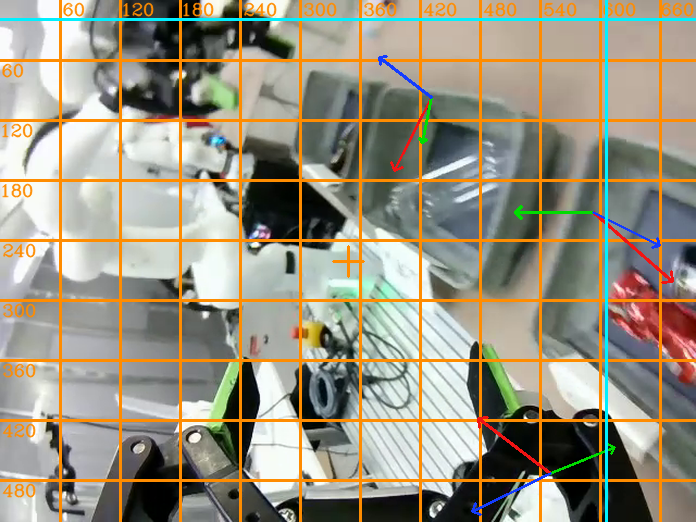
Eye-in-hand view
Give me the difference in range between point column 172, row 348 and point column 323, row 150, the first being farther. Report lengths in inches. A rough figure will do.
About 123in
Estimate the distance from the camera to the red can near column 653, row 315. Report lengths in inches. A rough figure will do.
About 11in
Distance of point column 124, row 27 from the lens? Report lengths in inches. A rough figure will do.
About 12in
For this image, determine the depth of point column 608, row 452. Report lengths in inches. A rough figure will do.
About 3in
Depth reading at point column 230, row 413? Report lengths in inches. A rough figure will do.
About 5in
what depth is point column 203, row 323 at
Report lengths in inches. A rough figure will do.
About 186in
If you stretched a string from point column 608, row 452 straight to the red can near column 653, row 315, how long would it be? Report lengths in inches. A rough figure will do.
About 12in
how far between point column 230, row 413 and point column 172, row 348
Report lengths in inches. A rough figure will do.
About 176in
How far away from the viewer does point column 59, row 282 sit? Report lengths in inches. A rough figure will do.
About 153in
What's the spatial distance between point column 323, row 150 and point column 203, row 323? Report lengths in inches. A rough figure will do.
About 169in
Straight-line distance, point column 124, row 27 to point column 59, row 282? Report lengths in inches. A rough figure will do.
About 191in
